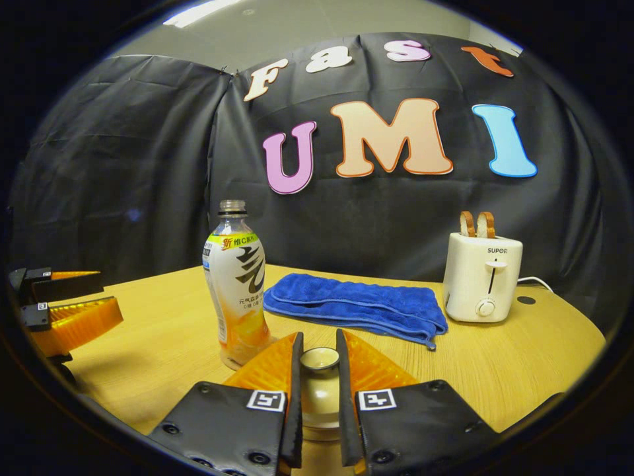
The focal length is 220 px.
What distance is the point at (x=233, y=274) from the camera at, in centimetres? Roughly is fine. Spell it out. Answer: eighteen centimetres
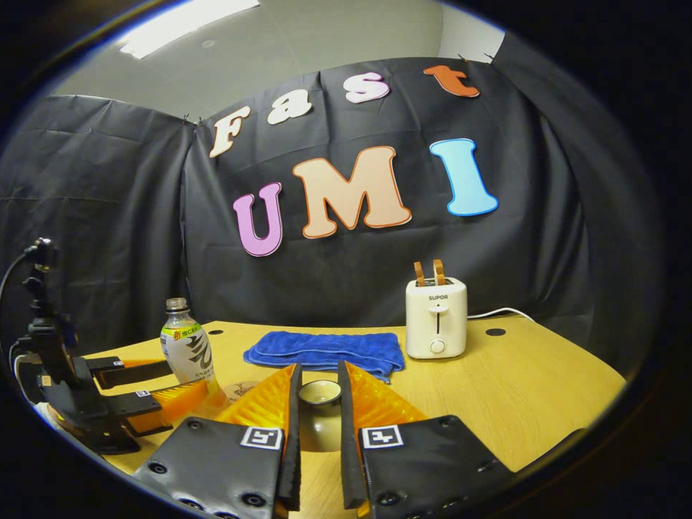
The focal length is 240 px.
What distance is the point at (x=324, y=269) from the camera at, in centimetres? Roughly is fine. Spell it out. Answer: eighty-two centimetres
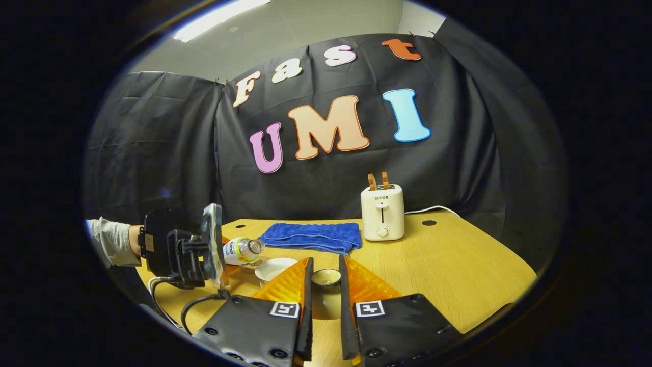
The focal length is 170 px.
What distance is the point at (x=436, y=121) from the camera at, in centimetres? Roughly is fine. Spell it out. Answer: fifty-four centimetres
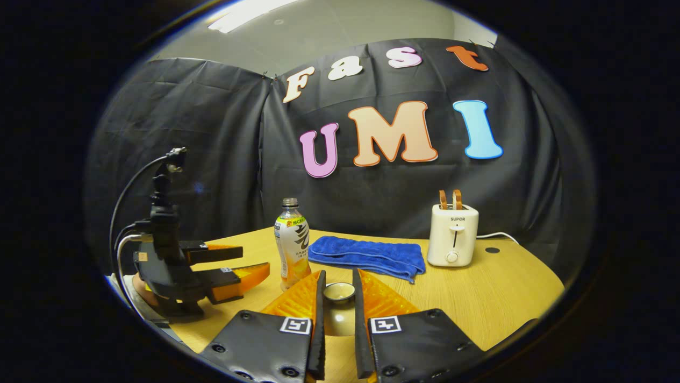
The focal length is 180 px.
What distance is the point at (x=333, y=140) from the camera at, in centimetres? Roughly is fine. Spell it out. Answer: eighty-eight centimetres
